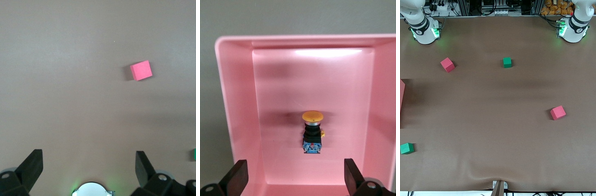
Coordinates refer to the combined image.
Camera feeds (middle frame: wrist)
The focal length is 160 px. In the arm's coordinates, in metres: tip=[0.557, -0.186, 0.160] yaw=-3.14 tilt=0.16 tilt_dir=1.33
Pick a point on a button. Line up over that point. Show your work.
Button: pixel (312, 131)
Spot straight below the gripper: (304, 109)
Offset right in the picture ≈ 0.016 m
Offset up in the picture ≈ -0.034 m
Picture right, in the arm's axes = (cos(yaw), sin(yaw)) = (cos(-3.14), sin(-3.14)) = (-1.000, -0.002)
Picture up, in the arm's axes = (-sin(yaw), cos(yaw)) = (0.002, -1.000)
Move = offset right * picture right + offset up * picture up = 0.016 * (-1.000, -0.002) + (-0.034) * (0.002, -1.000) = (-0.016, 0.034) m
New position = tip + move = (0.557, -0.186) + (-0.016, 0.034) = (0.541, -0.152) m
Distance to move = sqrt((-0.016)^2 + 0.034^2) = 0.038 m
Lined up to begin with (within 0.02 m)? 0.038 >= 0.02, so no
